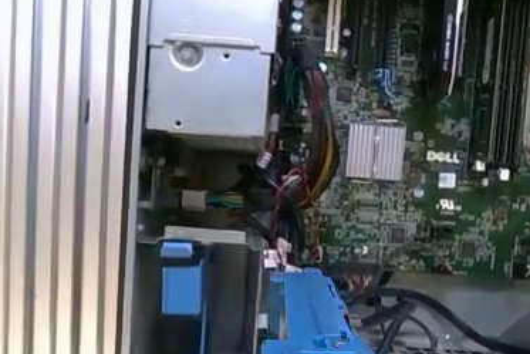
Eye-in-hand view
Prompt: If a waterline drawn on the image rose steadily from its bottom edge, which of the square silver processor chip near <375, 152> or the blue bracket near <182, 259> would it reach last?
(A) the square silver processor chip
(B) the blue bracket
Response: (A)

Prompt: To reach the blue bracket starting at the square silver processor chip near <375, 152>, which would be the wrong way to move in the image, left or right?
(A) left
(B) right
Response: (B)

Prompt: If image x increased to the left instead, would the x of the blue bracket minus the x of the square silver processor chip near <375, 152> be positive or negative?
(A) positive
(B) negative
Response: (A)

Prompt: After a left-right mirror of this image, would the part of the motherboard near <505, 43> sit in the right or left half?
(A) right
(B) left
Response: (B)

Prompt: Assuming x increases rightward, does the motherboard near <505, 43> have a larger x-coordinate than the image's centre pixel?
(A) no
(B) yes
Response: (B)

